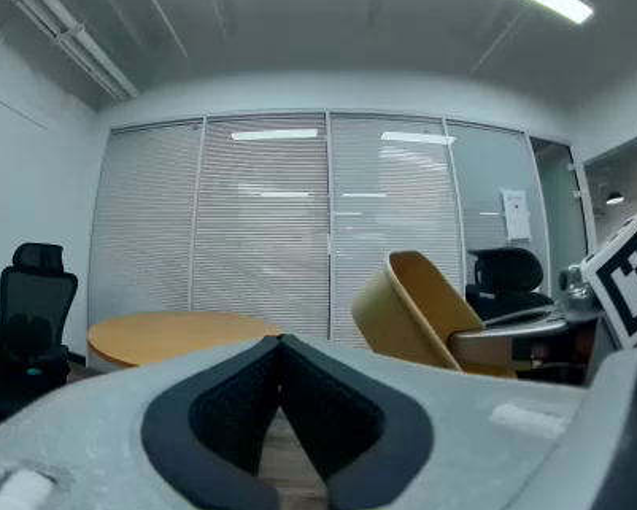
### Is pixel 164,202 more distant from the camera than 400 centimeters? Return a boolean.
False

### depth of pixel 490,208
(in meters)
I'd say 1.944 meters.

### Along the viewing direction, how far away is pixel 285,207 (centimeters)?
Somewhere near 180.6 centimeters.

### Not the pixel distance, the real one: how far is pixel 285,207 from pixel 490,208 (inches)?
About 71.8 inches, straight-line.

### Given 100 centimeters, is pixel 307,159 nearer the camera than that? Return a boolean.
False

